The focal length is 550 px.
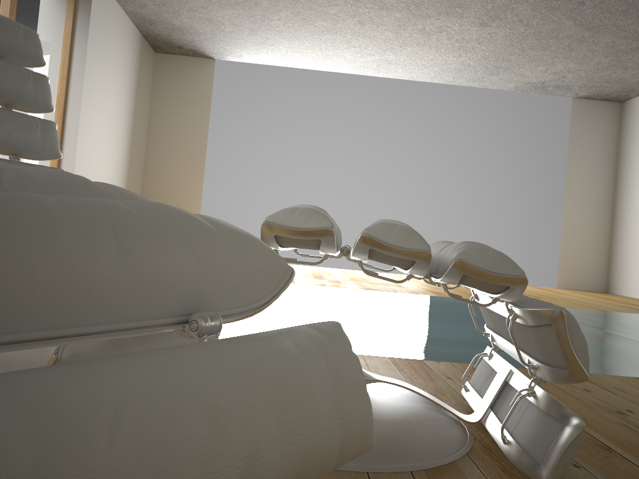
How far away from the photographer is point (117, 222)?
0.41m

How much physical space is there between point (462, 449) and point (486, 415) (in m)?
0.13

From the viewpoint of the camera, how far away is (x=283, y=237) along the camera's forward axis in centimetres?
94

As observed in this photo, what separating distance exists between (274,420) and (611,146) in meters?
7.81

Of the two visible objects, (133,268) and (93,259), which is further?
(133,268)

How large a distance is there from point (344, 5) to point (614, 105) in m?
4.21

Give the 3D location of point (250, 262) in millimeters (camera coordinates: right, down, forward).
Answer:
(-64, 37, 514)

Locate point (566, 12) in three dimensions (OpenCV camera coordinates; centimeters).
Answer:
(209, -177, 466)

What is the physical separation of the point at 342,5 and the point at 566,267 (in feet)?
14.4

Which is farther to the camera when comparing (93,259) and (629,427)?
(629,427)

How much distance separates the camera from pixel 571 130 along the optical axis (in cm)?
708

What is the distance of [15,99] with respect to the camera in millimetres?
1667

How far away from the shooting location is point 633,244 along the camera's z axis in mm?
6612

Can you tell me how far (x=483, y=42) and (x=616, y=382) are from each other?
14.5 feet

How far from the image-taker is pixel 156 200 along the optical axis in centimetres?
679

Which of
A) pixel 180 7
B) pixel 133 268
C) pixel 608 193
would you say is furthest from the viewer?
pixel 608 193

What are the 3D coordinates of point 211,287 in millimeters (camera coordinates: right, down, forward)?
(-92, 55, 471)

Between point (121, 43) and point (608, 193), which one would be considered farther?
point (608, 193)

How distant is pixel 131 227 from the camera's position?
41cm

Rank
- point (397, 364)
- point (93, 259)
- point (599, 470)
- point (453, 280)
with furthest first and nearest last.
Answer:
point (397, 364) > point (599, 470) > point (453, 280) > point (93, 259)

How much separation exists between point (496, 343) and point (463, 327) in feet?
4.90

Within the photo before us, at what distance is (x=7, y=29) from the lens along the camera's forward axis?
1666mm

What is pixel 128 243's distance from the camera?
0.40 metres
